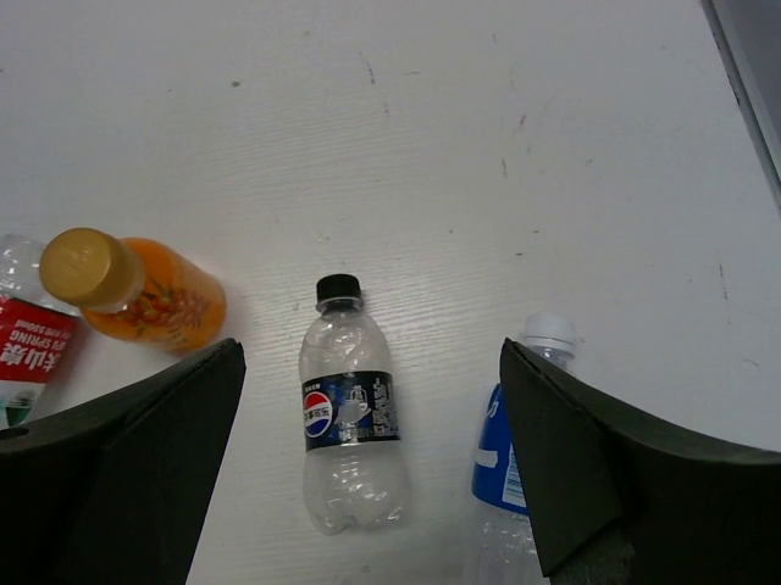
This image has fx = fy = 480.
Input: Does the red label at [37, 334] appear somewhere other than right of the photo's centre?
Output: Yes.
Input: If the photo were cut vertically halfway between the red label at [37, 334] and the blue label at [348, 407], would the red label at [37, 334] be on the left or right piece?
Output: Left.
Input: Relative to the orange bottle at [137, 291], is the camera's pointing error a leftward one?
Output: No.
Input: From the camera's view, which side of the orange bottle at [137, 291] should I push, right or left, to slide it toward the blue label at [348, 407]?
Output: Left.
